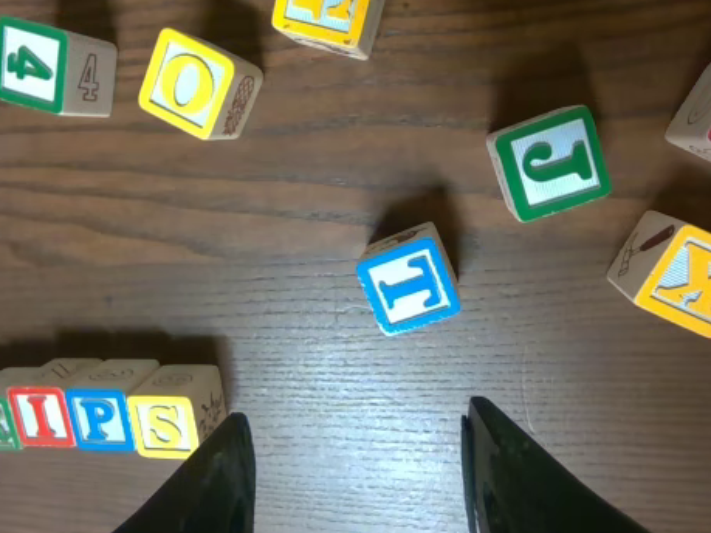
the spot at pixel (577, 53) z distance from camera ... 17.9 cm
the spot at pixel (61, 200) z distance from camera ... 22.6 cm
the spot at pixel (691, 515) z distance from camera ... 21.7 cm
the spot at pixel (254, 124) z distance from camera ... 20.4 cm
